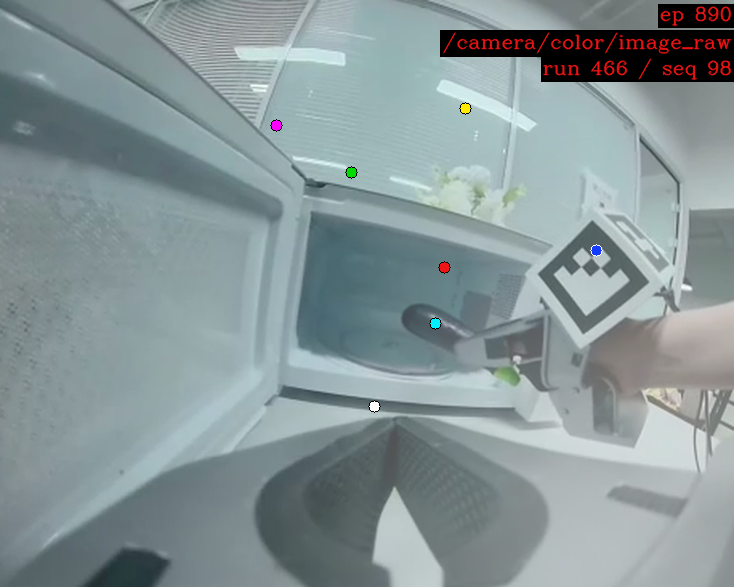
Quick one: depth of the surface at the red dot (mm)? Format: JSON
{"answer_mm": 530}
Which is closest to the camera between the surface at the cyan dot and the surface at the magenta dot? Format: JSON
{"answer": "surface at the cyan dot"}
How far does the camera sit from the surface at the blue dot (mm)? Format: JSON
{"answer_mm": 107}
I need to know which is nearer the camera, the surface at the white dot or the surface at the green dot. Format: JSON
{"answer": "surface at the white dot"}
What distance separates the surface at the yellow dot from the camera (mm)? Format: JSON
{"answer_mm": 880}
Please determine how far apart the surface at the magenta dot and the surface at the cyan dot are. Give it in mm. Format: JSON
{"answer_mm": 1033}
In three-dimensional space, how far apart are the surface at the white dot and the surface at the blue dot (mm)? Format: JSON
{"answer_mm": 288}
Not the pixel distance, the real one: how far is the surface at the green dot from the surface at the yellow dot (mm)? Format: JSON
{"answer_mm": 606}
